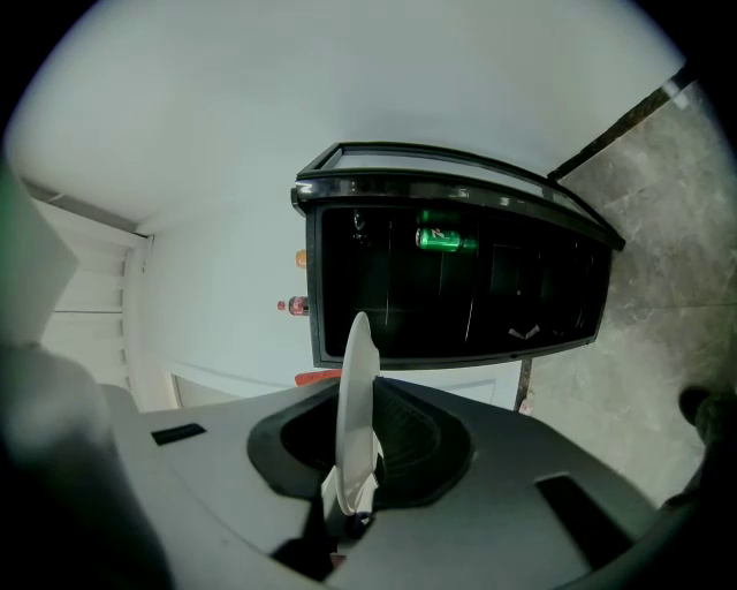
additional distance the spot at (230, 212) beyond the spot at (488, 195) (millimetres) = 432
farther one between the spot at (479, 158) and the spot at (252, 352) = spot at (252, 352)
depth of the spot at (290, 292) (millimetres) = 728
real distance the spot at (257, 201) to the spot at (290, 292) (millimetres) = 460
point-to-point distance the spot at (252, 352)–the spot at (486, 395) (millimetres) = 1232
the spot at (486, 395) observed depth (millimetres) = 731
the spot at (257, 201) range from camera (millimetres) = 668
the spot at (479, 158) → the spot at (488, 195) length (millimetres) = 408
